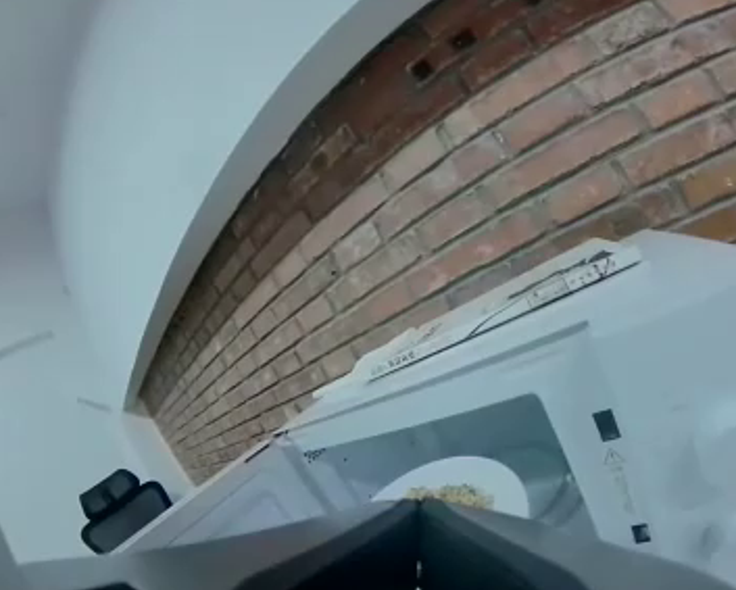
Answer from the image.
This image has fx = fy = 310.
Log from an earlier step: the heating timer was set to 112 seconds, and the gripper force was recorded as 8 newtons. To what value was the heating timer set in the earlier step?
The heating timer was set to 112 seconds.
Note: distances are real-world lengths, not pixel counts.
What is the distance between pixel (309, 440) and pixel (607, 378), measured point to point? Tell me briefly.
Estimated: 0.287 metres.
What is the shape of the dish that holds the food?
Round
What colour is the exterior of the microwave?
The exterior of the microwave is white.
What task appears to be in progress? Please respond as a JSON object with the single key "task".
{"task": "placing food into or removing it from a microwave"}
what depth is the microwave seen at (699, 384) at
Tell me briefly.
I'd estimate 0.085 metres.
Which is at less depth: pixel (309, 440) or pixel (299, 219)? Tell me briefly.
It looks like pixel (309, 440) is nearer.
